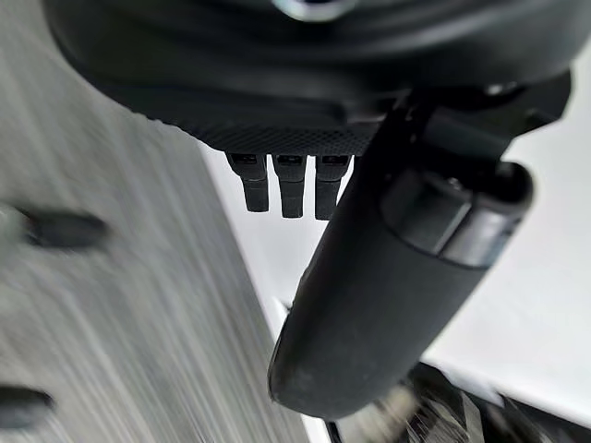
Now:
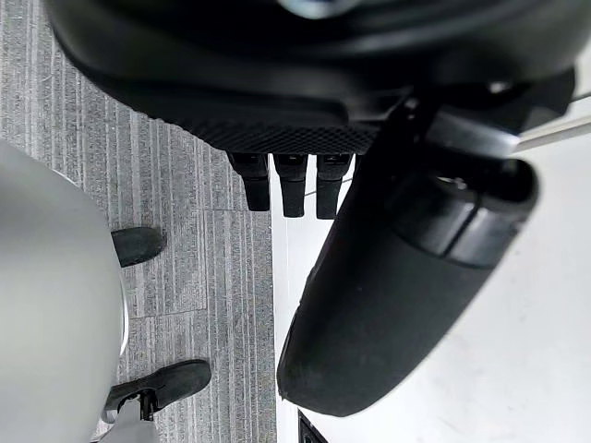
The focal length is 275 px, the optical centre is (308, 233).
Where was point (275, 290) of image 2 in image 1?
[231, 213]
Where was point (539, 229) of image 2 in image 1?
hidden
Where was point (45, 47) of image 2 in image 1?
out of view
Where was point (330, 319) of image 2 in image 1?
on the gripper
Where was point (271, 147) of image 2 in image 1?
on the gripper
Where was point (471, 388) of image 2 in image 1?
hidden
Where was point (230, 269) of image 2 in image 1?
[179, 204]
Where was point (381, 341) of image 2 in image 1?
on the gripper
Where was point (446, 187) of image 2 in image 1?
on the gripper
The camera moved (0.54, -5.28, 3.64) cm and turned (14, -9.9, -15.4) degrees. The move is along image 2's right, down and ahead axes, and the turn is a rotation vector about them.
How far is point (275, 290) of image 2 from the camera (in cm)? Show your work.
Same point in image 1: (231, 213)
Lens distortion: small
With the camera's turn undone = (231, 213) rotated by (-14, 9.9, 15.4) degrees = (279, 267)
Disparity in y = 267 − 290 = -23 px
Pixels from centre = 267 − 233 = 34 px
Depth = (focal length × move down − pixels from centre × move ahead) ÷ disparity = (275 × (-5.28) − 34 × 3.64) ÷ (-23) = (-1452 − 123.76) ÷ (-23) = -1575.76 ÷ (-23) = 68.5 cm
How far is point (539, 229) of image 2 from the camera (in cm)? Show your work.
Same point in image 1: hidden, so can't triangulate
Depth by eye ≈ 20.5 cm
